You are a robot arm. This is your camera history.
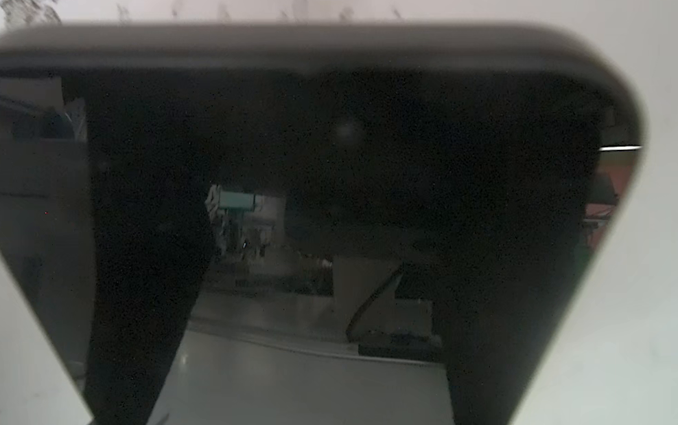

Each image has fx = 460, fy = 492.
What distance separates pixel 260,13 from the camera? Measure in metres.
0.143
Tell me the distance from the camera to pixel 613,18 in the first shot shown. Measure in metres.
0.148
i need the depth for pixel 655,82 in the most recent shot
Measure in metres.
0.148
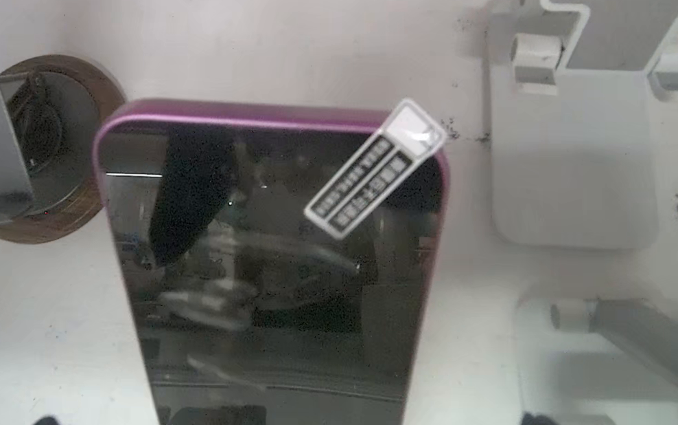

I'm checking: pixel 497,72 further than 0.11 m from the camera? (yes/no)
yes
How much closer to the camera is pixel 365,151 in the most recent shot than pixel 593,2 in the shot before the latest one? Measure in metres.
0.062
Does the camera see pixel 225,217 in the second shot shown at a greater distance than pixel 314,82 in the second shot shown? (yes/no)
no
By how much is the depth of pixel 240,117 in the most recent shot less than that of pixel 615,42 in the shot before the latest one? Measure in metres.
0.064
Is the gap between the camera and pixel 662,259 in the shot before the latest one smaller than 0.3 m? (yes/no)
yes
